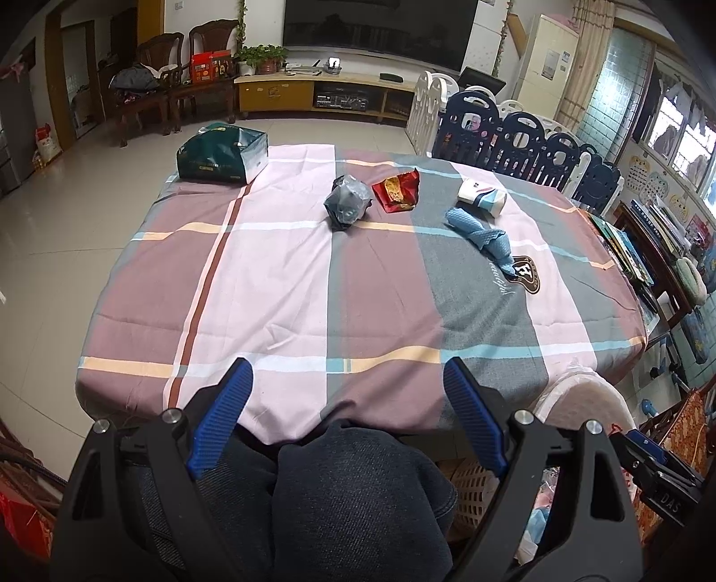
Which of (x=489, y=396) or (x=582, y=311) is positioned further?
(x=582, y=311)

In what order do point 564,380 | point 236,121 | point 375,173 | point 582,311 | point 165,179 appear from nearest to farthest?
point 564,380
point 582,311
point 375,173
point 165,179
point 236,121

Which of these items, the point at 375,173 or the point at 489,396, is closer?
the point at 489,396

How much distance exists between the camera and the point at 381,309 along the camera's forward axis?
29.5 cm

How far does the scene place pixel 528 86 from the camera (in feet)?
5.248

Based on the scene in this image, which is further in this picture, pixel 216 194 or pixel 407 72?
pixel 407 72

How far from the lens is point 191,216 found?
1.178 feet

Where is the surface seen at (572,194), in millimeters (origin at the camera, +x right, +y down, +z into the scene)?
(1751, -724, 1501)

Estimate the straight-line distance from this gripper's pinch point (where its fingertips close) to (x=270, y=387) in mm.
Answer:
127

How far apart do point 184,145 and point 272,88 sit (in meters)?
1.885

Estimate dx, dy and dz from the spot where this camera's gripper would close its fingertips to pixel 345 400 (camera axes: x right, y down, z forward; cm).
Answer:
(0.0, 5.8, 8.2)

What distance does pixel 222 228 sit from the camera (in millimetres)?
348

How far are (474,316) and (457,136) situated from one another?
1481 mm

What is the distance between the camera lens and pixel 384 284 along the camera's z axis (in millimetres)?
318

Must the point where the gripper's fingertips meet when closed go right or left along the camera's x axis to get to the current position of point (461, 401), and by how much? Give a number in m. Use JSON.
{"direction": "right", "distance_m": 0.044}

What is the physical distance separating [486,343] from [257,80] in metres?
2.322

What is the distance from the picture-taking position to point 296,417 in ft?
0.702

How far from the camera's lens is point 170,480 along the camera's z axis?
0.043 meters

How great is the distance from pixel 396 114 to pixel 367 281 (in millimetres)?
2278

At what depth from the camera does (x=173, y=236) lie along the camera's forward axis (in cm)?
32.6

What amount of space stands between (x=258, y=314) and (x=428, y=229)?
27.2cm

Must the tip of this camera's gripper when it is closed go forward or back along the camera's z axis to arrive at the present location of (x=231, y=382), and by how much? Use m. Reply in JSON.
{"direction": "back", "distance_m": 0.038}

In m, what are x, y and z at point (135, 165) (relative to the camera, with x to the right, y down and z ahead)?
(-1.573, -0.915, 1.450)

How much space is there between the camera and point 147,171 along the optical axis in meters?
1.390

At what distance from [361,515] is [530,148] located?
1965 millimetres

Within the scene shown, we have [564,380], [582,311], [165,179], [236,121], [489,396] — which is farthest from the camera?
[236,121]

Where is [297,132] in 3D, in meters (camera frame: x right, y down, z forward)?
(-0.358, -1.143, 1.776)
